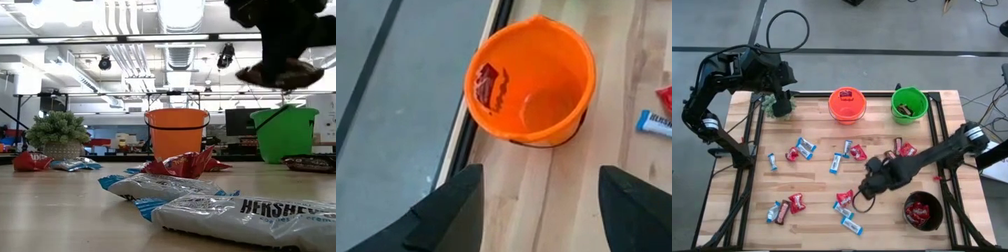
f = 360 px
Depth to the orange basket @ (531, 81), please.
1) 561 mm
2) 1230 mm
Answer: 1
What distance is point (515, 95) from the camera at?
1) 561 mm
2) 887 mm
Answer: 1
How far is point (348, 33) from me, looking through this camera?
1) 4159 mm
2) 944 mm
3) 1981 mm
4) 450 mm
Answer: 3
